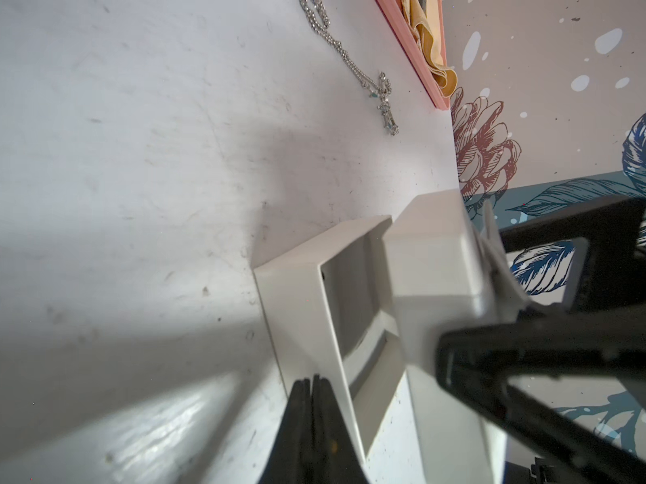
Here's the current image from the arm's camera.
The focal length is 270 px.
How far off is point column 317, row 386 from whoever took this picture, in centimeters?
Close to 9.2 cm.

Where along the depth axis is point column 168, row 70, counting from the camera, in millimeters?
Maybe 80 mm.

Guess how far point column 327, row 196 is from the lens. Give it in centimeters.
Roughly 15.0 cm from the viewpoint.

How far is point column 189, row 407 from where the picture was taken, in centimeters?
Looks like 8.0 cm.

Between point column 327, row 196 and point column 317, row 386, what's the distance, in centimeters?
I'd say 9.0 cm.

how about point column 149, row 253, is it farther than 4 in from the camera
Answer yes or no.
no

